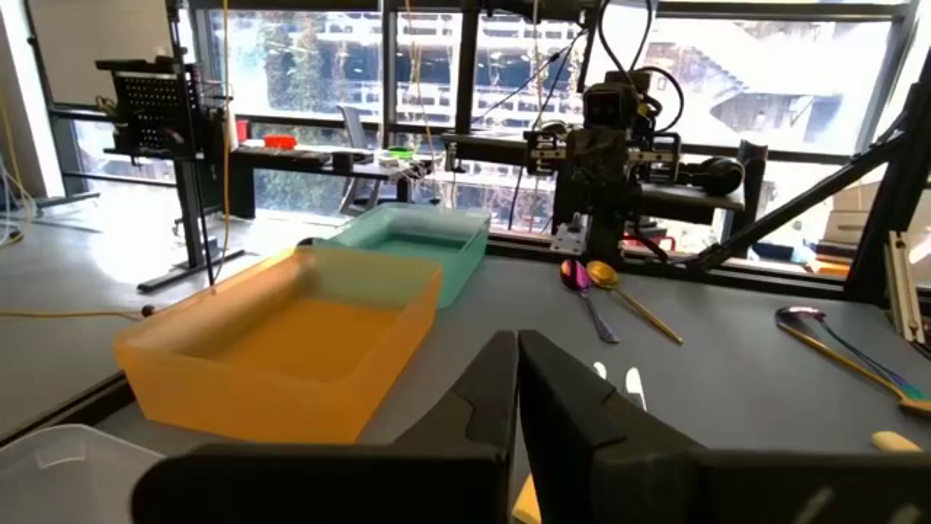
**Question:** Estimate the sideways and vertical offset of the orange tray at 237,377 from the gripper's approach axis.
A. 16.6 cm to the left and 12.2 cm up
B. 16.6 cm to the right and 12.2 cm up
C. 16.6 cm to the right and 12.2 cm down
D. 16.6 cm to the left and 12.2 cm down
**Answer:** D.

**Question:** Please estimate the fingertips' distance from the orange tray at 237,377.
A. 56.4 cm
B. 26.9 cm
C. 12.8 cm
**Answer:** B.

